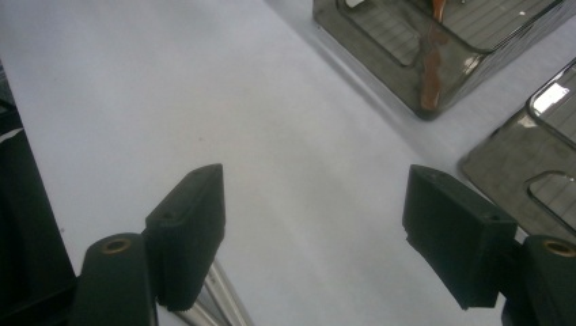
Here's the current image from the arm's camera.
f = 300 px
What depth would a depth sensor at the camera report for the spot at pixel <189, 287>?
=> The depth is 2.8 inches.
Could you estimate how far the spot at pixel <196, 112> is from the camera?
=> It's about 9.6 inches away.
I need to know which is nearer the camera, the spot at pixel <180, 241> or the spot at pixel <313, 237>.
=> The spot at pixel <180, 241> is closest.
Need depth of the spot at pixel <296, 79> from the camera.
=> About 10.0 inches.
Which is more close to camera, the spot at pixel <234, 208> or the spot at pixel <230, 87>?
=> Going with the spot at pixel <234, 208>.
